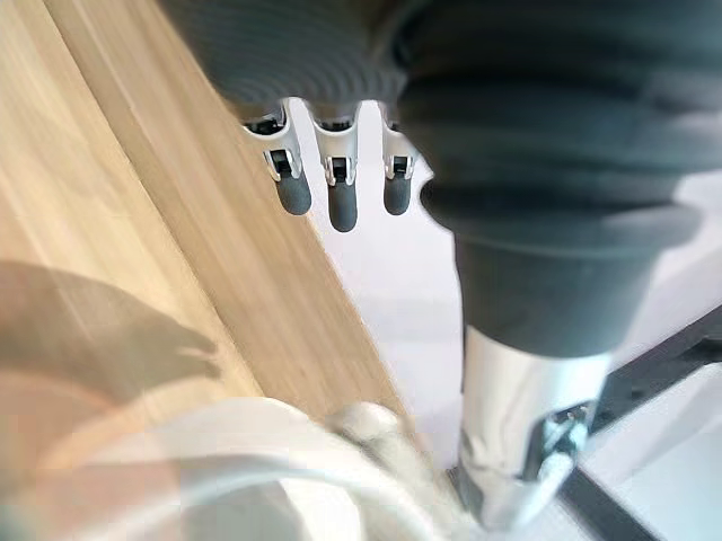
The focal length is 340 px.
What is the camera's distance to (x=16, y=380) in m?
0.086

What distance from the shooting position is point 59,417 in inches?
3.66

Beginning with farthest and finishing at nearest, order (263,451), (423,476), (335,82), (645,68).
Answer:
(423,476), (263,451), (335,82), (645,68)

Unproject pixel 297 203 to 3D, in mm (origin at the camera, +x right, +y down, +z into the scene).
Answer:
(-32, -33, 143)

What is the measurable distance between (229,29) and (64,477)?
0.114 metres

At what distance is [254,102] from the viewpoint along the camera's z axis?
0.085 meters

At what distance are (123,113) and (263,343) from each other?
0.432 ft

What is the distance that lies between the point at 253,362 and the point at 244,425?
0.248ft

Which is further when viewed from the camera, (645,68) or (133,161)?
(133,161)

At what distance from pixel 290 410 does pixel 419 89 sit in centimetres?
10.0

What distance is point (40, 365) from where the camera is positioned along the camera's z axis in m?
0.094

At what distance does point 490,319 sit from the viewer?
0.060 meters

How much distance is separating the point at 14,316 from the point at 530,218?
0.131 meters

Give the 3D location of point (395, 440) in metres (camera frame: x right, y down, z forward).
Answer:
(0.009, 0.059, 0.125)

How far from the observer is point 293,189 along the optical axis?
13.9cm

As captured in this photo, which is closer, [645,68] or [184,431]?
[645,68]

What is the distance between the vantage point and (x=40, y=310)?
101mm

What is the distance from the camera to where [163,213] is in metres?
0.170

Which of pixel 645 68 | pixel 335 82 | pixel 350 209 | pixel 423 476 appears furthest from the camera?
pixel 350 209

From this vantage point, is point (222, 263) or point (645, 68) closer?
point (645, 68)

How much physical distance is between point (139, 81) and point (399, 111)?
169mm

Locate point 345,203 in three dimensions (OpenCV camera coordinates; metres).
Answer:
(-0.011, -0.034, 0.148)

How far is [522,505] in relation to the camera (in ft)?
0.284
